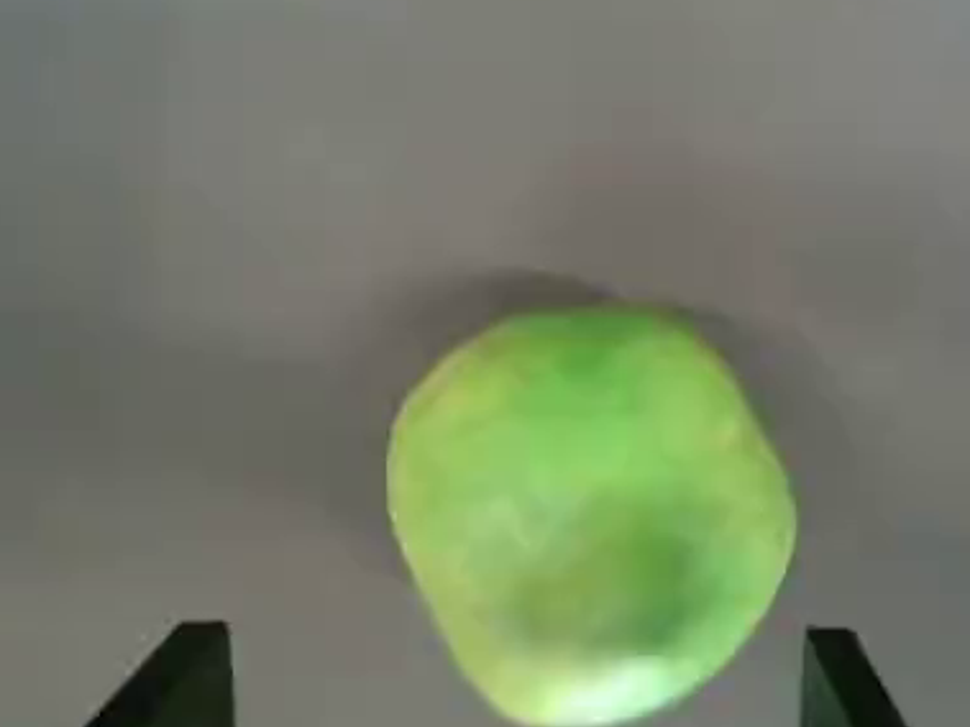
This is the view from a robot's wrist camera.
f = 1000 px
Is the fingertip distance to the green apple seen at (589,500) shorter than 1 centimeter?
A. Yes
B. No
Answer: B
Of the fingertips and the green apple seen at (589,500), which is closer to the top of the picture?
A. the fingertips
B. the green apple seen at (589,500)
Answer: B
